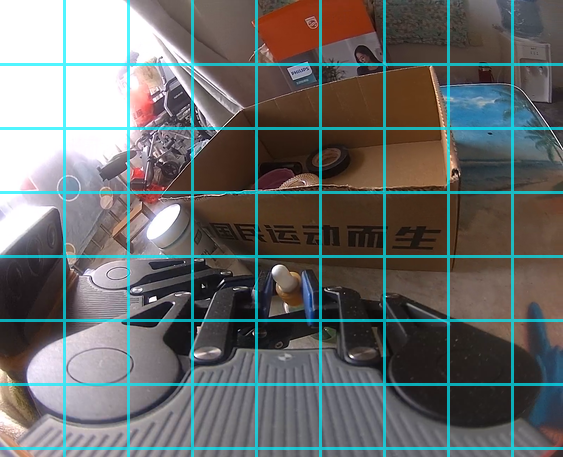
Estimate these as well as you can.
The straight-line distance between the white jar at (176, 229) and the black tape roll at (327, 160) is 25 cm.
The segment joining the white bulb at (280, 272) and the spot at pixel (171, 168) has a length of 204 cm.
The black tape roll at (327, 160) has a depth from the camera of 41 cm.
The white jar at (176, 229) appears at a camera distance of 27 cm.
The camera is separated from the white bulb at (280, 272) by 14 cm.
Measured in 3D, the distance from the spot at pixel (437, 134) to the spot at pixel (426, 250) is 22 cm.
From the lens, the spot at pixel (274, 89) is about 151 cm away.
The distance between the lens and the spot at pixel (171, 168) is 193 cm.
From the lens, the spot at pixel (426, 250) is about 19 cm away.
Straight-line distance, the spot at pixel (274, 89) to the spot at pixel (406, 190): 157 cm.
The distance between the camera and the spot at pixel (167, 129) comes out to 168 cm.
